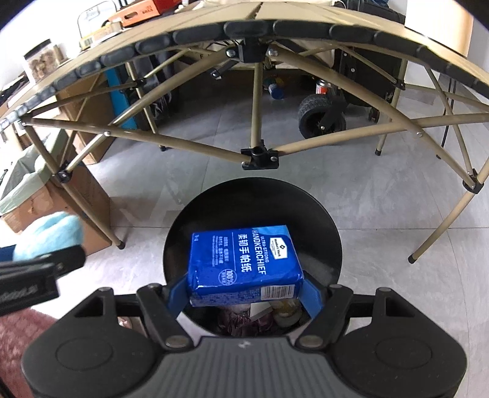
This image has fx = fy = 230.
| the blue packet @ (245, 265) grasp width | 2.6 in |
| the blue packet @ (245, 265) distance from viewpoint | 5.1 in |
